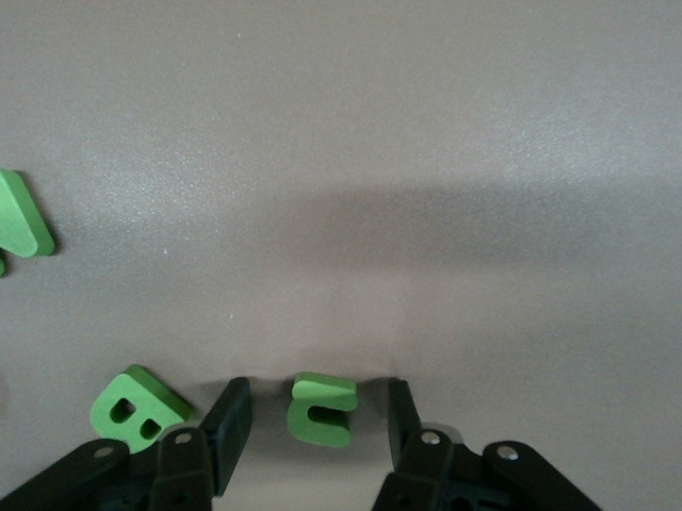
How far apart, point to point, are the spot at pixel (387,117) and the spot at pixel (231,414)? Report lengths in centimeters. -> roughly 11.3 cm
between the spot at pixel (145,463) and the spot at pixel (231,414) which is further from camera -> The more distant is the spot at pixel (231,414).
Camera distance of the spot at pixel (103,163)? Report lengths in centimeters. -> 14.3 cm, roughly.
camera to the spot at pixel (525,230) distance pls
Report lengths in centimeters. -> 14.9 cm.
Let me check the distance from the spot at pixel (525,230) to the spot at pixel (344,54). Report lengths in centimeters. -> Around 8.9 cm.
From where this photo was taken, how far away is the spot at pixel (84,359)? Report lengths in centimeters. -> Maybe 15.2 cm.
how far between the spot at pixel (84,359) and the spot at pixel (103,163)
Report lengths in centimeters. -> Around 7.2 cm.
